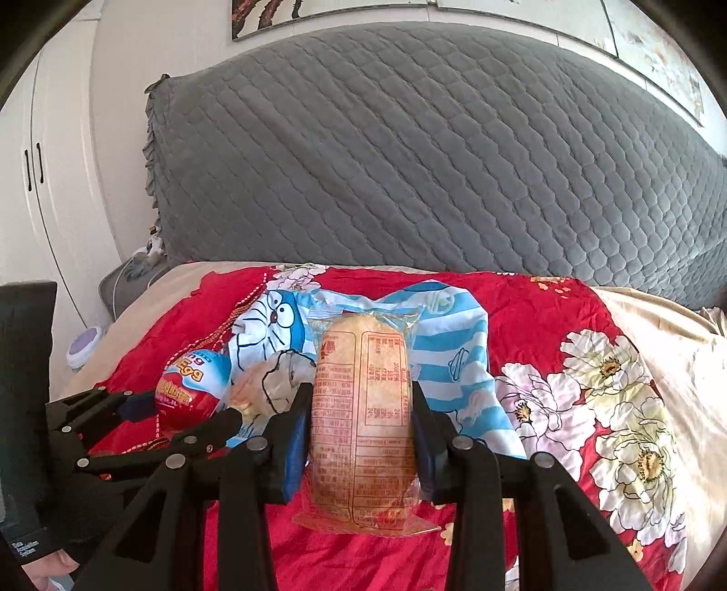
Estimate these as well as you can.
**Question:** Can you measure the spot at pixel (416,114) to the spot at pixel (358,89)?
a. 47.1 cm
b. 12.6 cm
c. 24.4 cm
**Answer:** b

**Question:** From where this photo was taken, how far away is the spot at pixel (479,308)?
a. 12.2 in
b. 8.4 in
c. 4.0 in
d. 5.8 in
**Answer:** a

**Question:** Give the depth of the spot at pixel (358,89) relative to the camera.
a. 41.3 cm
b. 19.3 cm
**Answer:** a

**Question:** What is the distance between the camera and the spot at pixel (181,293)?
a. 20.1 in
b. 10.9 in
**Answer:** a

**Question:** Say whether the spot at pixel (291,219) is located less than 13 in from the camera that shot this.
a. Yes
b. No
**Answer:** b

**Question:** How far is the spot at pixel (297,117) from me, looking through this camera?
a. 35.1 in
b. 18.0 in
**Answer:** b

